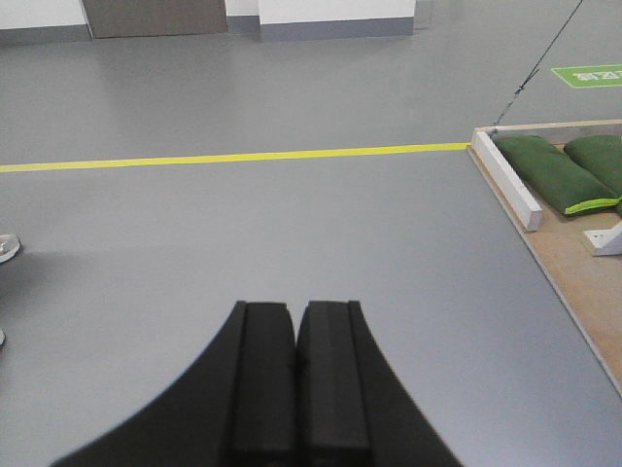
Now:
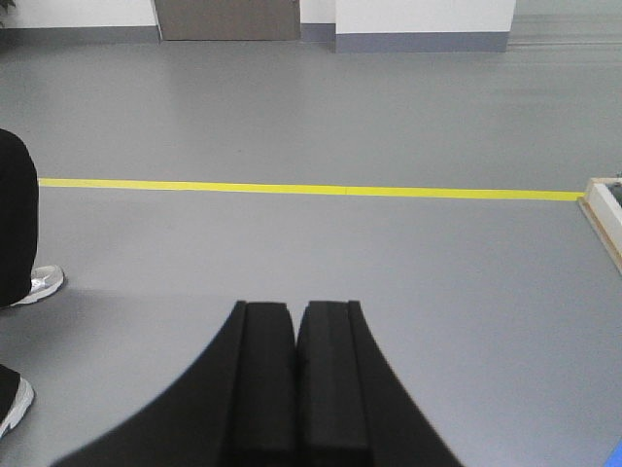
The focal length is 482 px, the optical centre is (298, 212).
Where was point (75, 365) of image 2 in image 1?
[39, 310]
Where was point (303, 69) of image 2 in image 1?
[232, 58]
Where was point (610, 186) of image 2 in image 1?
[490, 133]
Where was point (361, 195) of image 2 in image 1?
[287, 158]
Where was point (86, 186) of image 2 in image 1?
[32, 169]
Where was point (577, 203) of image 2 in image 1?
[466, 151]
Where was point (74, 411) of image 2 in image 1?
[43, 344]
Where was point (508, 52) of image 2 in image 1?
[414, 35]
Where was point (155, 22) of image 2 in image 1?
[85, 21]
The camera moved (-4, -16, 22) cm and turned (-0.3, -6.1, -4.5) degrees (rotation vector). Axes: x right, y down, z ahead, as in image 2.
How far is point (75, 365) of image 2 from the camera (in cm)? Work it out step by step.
Same point in image 1: (39, 310)
Lens distortion: small
With the camera's turn undone = (39, 310) rotated by (0.3, 6.1, 4.5) degrees = (96, 285)
Disparity in y = 285 − 365 = -80 px
Pixels from centre = 285 − 212 = 73 px
Depth = (focal length × move down − pixels from centre × move ahead) ÷ disparity = (482 × (-16) − 73 × 22) ÷ (-80) = (-7712 − 1606) ÷ (-80) = -9318 ÷ (-80) = 116.5 cm
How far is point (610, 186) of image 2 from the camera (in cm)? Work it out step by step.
Same point in image 1: (490, 133)
Lens distortion: small
With the camera's turn undone = (490, 133) rotated by (0.3, 6.1, 4.5) degrees = (559, 144)
Disparity in x = 559 − 610 = -51 px
Pixels from centre = 559 − 298 = 261 px
Depth = (focal length × move right − pixels from centre × move ahead) ÷ disparity = (482 × (-4) − 261 × 22) ÷ (-51) = (-1928 − 5742) ÷ (-51) = -7670 ÷ (-51) = 150.4 cm
